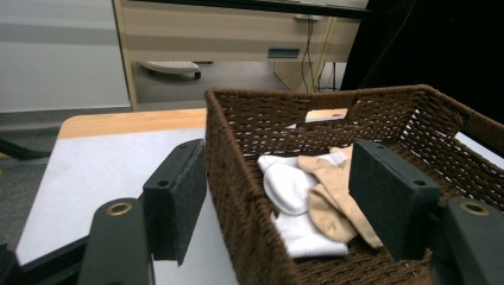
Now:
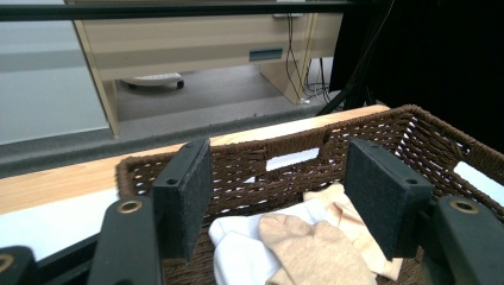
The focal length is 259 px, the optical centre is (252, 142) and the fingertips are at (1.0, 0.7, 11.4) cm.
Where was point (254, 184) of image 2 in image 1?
[295, 130]
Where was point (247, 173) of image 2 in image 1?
[291, 120]
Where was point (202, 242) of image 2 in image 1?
[251, 171]
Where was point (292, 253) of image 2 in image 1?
[328, 175]
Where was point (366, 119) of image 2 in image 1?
[387, 90]
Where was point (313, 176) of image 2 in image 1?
[340, 133]
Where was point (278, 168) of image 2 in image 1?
[314, 121]
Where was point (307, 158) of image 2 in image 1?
[337, 117]
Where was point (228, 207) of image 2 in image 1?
[270, 149]
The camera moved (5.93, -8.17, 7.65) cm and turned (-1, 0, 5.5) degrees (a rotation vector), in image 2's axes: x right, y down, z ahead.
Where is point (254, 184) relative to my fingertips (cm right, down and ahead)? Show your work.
Match in image 1: (295, 130)
Lens distortion: small
Without the rotation = (295, 130) rotated by (1, 0, -5.5) degrees = (293, 121)
Shift in y = 121 − 184 = -63 px
Pixels from centre = 121 − 142 = -21 px
Depth = (focal length × move down − pixels from centre × move ahead) / shift = (259 × (-8.17) − (-21) × 7.65) / (-63) = (-2116.03 − (-160.65)) / (-63) = -1955.38 / (-63) = 31.0 cm
Right of the camera = (x − centre x) × depth / focal length = (254 − 252) × 31.0 / 259 = 0.2 cm
Down from the camera = (y − centre y) × depth / focal length = (184 − 142) × 31.0 / 259 = 5.0 cm
From the fingertips = (right, down, depth) − fingertips = (0.2, 5.0, 31.0) − (1.0, 0.7, 11.4) = (-0.8, 4.3, 19.6) cm
Between the fingers? no
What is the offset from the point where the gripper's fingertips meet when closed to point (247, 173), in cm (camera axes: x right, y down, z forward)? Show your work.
Match in image 1: (291, 120)
Lens distortion: small
Without the rotation = (291, 120) rotated by (1, 0, -5.5) degrees = (289, 112)
Shift in y = 112 − 173 = -61 px
Pixels from centre = 112 − 142 = -30 px
Depth = (focal length × move down − pixels from centre × move ahead) / shift = (259 × (-8.17) − (-30) × 7.65) / (-61) = (-2116.03 − (-229.5)) / (-61) = -1886.53 / (-61) = 30.9 cm
Right of the camera = (x − centre x) × depth / focal length = (247 − 252) × 30.9 / 259 = -0.6 cm
Down from the camera = (y − centre y) × depth / focal length = (173 − 142) × 30.9 / 259 = 3.7 cm
From the fingertips = (right, down, depth) − fingertips = (-0.6, 3.7, 30.9) − (1.0, 0.7, 11.4) = (-1.6, 3.0, 19.5) cm
Between the fingers? no
